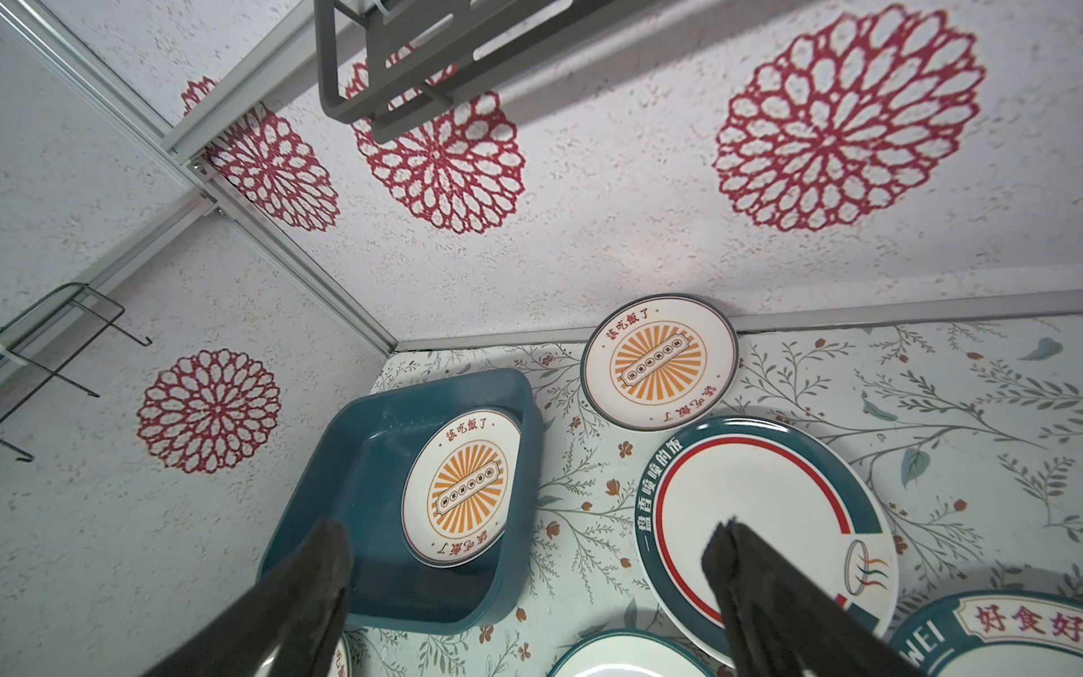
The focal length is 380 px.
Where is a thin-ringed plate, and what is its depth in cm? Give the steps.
Location: (660, 356)
Endpoints: (581, 373), (737, 351)
Apparent size = √((737 - 581)² + (373 - 351)²) = 158 px
Real size ≈ 17.6 cm
Depth = focal length · real size / apparent size = 380 · 17.6 / 158 = 42.3 cm
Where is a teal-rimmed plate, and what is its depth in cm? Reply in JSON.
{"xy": [618, 652], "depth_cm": 30.1}
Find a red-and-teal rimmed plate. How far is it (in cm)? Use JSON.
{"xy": [753, 471], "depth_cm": 33.5}
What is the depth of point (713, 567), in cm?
9.6
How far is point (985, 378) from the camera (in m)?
0.304
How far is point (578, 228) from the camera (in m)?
0.452
